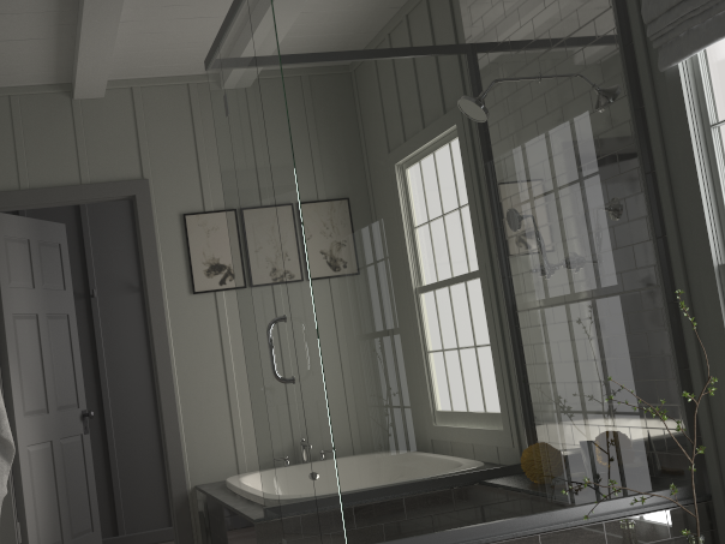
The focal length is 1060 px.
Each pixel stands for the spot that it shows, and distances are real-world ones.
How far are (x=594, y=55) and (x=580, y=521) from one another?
1510mm

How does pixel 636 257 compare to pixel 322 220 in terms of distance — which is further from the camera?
pixel 636 257

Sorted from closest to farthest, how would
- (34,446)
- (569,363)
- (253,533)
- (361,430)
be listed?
1. (361,430)
2. (569,363)
3. (253,533)
4. (34,446)

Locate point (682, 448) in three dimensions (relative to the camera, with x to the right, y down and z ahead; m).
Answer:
(0.94, 0.52, 3.18)

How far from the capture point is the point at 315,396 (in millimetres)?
3288

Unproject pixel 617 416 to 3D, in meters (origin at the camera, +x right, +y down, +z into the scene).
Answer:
(0.81, 0.46, 3.43)

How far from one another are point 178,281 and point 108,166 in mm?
757

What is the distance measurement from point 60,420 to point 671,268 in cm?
389

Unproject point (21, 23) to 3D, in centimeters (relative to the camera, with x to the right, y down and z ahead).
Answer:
(-158, -115, 484)

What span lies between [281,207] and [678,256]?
4.20 ft

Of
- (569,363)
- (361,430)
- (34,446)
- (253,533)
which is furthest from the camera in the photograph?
(34,446)

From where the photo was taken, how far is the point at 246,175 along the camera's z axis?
12.8 feet

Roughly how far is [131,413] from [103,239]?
46.9 inches

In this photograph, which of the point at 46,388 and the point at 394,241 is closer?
the point at 394,241

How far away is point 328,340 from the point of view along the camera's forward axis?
10.4ft

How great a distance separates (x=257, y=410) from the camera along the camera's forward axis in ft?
13.7

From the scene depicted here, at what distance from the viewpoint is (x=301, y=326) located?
3.35m

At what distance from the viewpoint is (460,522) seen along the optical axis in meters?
3.24

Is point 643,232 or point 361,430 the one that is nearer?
point 361,430

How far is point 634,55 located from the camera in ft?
11.7

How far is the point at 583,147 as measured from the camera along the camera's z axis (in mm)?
3507

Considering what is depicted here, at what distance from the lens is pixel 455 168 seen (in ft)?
11.0

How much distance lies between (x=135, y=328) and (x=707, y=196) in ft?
15.3
